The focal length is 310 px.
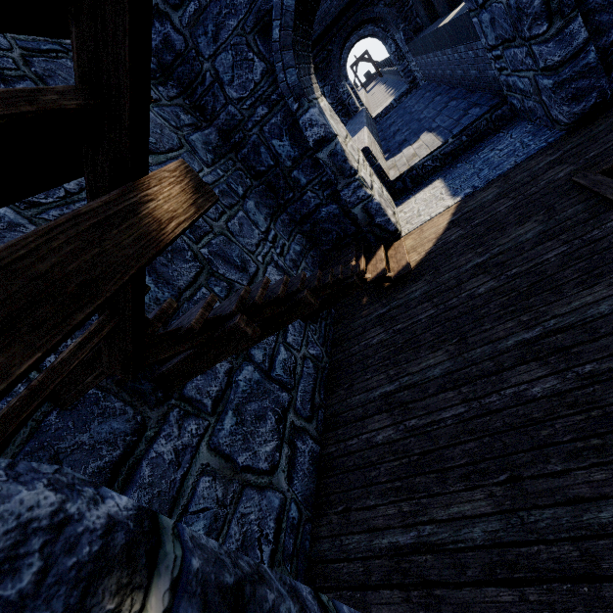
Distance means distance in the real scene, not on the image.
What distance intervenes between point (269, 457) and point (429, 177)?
6964 mm

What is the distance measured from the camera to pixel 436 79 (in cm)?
1187

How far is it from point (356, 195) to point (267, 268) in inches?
87.8

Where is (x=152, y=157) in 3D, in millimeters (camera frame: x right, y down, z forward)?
(-1924, -1857, 3916)

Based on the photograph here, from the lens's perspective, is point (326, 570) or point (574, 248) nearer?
point (326, 570)

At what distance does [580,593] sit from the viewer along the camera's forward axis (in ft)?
5.62

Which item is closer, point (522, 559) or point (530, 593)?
point (530, 593)

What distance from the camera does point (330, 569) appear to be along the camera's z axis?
8.84 ft

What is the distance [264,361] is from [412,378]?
1717 mm

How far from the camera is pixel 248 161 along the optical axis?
18.7ft

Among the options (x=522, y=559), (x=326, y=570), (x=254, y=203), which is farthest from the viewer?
(x=254, y=203)

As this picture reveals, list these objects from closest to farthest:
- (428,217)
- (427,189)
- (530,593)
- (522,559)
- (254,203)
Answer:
1. (530,593)
2. (522,559)
3. (254,203)
4. (428,217)
5. (427,189)

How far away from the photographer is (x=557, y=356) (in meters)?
2.65

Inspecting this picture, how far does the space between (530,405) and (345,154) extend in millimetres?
4589

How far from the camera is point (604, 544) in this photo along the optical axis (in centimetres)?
177

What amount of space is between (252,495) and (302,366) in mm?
1780

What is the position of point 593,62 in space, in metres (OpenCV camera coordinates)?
(3.82, -3.25, 4.20)

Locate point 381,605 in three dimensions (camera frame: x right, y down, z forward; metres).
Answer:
(0.55, 2.19, 2.28)

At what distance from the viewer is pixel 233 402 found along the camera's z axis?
3.09 metres

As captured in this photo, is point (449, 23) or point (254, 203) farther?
point (449, 23)

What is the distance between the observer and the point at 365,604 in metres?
2.34

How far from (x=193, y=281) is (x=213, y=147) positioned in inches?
120

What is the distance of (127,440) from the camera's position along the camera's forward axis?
2.22m
